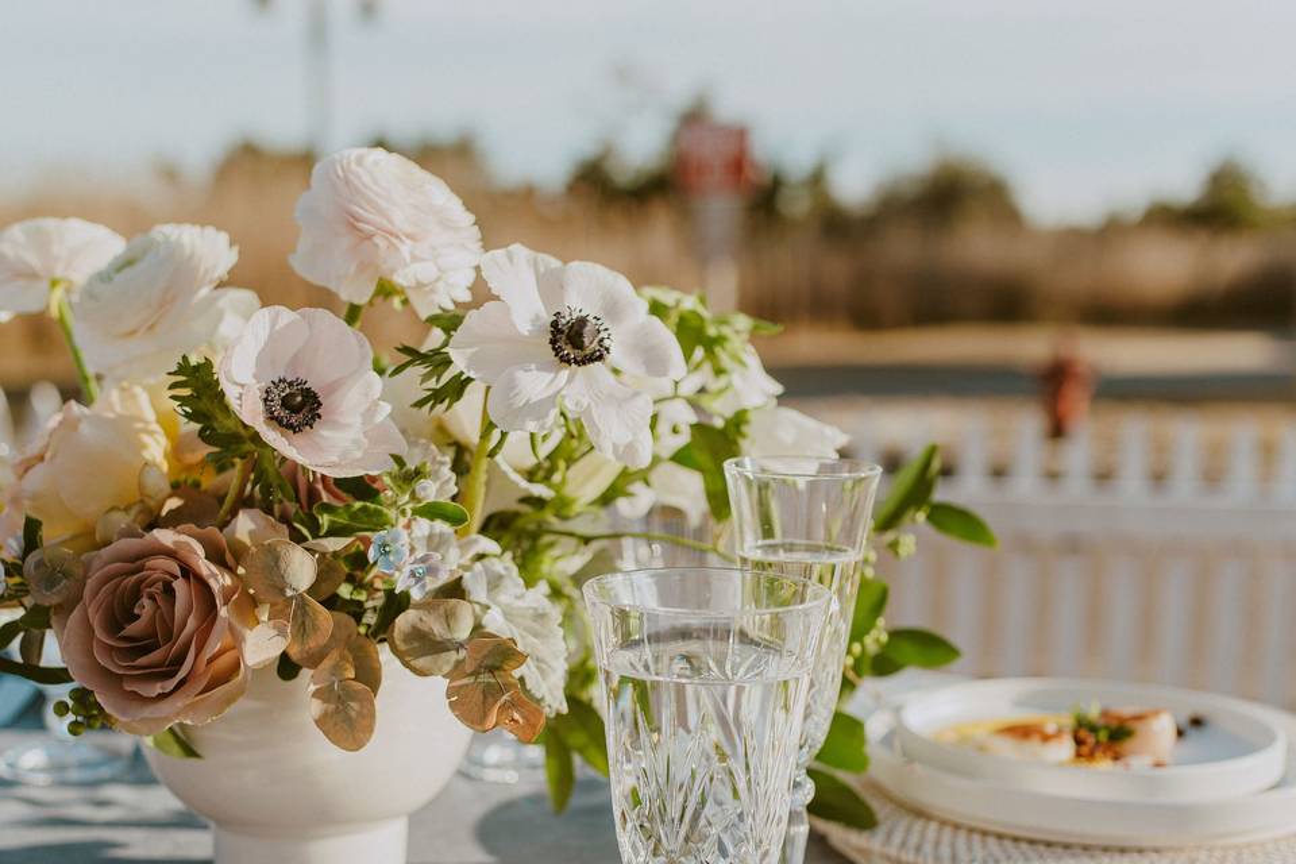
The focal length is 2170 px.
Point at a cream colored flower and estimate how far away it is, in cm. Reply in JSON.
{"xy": [385, 231], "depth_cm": 77.4}
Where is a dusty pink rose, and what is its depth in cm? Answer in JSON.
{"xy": [157, 631], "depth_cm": 74.0}
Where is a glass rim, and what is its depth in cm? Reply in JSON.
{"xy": [705, 614], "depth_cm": 71.3}
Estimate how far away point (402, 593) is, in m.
0.767
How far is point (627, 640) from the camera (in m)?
0.723
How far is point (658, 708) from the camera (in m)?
0.730
